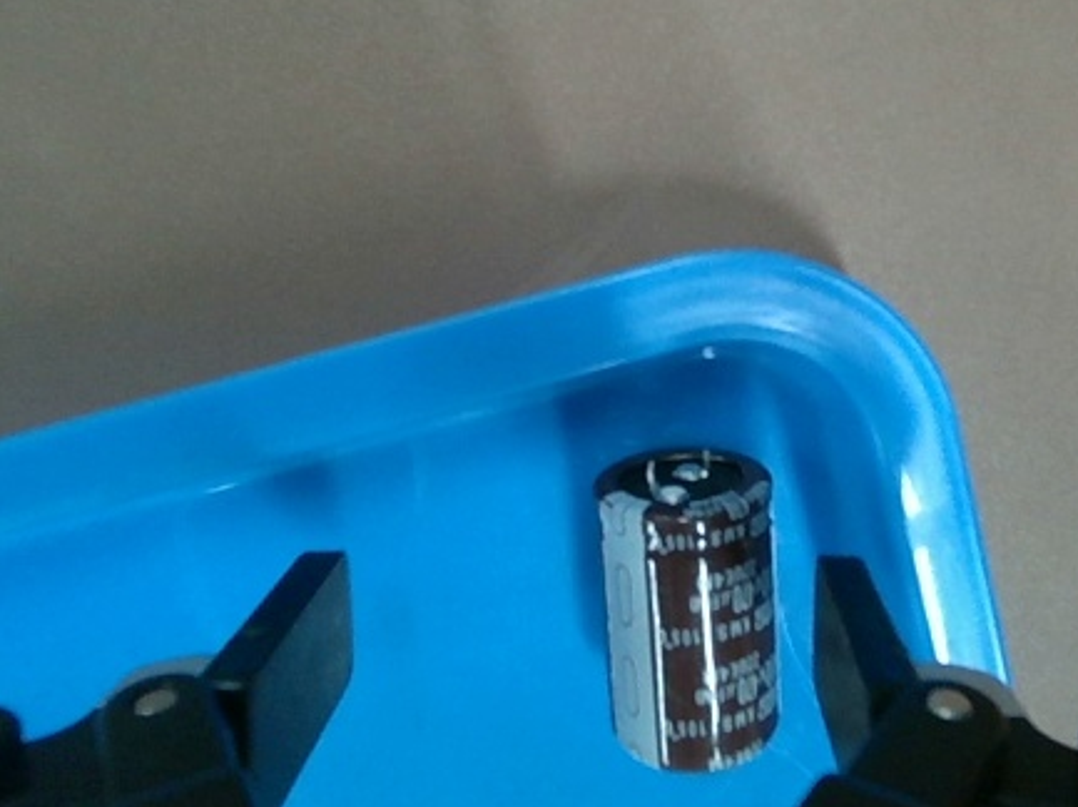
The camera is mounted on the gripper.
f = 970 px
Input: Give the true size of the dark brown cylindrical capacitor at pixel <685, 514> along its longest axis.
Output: About 5.1 centimeters.
